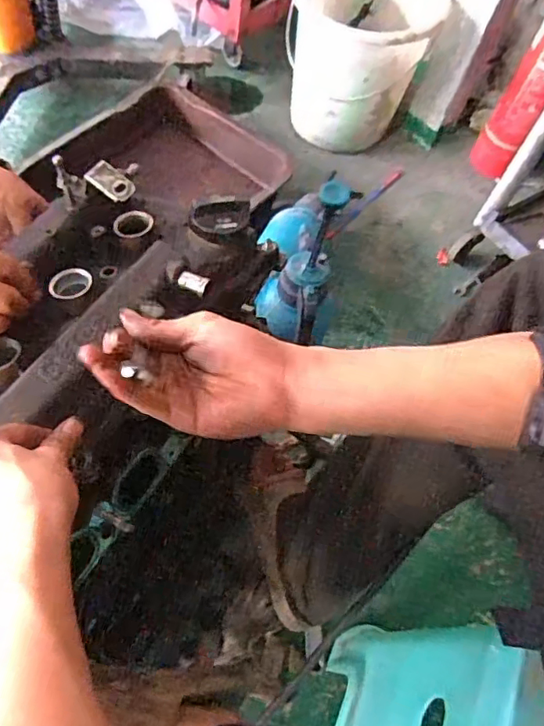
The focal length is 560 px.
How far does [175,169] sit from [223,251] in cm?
102.1

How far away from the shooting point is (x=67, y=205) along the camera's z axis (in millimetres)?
496

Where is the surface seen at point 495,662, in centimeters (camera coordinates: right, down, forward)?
(20.3, 28.3, 51.0)

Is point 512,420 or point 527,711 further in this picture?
point 527,711

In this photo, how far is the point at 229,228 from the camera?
0.508 m

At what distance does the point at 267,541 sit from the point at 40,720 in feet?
1.820

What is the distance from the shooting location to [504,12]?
1590mm

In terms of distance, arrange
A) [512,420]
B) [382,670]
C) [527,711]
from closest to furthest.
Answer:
[512,420] < [527,711] < [382,670]

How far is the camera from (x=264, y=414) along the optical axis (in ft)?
1.156

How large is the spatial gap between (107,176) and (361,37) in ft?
3.412

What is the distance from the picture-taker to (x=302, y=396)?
0.356 meters

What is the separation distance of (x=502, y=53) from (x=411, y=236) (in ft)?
2.013

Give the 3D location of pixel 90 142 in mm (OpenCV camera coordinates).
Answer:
(-436, -495, 1340)

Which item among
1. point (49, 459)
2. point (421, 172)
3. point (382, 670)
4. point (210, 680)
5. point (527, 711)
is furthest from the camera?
point (421, 172)

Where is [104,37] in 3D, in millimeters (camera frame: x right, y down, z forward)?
(-502, -909, 1709)

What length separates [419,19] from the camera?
5.403 ft

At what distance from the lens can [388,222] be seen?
1.462 m

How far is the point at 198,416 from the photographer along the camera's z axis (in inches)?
13.60

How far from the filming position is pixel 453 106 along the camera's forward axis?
1633mm

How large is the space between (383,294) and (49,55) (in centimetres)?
100.4

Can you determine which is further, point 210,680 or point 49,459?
point 210,680

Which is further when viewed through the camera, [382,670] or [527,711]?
[382,670]

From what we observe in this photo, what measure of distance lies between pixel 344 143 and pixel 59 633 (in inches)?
61.13
